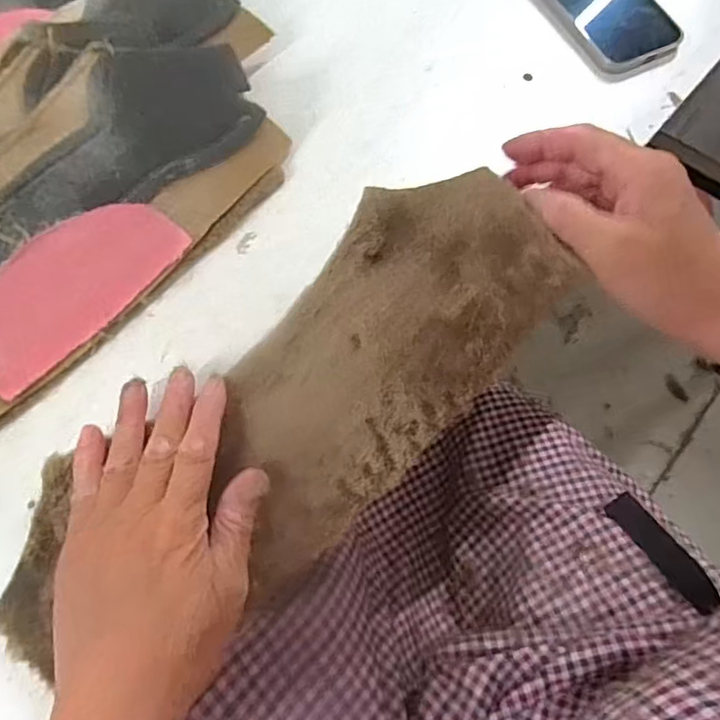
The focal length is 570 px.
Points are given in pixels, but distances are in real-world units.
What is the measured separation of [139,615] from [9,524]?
112 mm

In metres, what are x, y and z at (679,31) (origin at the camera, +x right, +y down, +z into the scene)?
(0.250, -0.259, 0.435)

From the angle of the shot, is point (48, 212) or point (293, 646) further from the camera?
point (293, 646)

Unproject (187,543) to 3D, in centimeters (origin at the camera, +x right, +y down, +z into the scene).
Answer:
(-8.1, 8.5, 27.0)

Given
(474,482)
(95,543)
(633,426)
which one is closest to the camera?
(95,543)

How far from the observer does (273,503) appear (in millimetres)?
302

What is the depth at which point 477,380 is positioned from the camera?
303 mm

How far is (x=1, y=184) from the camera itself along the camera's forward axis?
1.029 ft

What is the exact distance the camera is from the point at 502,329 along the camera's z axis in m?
0.295

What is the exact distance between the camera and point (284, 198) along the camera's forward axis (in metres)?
0.380

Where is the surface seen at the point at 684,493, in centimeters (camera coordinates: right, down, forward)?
(57.6, 23.4, 101.4)

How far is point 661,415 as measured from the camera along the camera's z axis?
1013mm

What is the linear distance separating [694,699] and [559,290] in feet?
0.617

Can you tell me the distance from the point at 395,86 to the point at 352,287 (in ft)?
0.628

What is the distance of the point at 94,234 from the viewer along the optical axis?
334 mm

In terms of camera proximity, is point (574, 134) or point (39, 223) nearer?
point (574, 134)

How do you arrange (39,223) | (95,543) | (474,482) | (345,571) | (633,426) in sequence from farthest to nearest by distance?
(633,426) → (474,482) → (345,571) → (39,223) → (95,543)

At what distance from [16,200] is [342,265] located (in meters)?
0.187

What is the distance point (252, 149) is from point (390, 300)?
14.5 cm

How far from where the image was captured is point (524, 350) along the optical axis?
3.530ft

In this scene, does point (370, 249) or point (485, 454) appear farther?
point (485, 454)

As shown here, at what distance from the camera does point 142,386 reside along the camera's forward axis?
320 millimetres

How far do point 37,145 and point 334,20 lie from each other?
244 mm
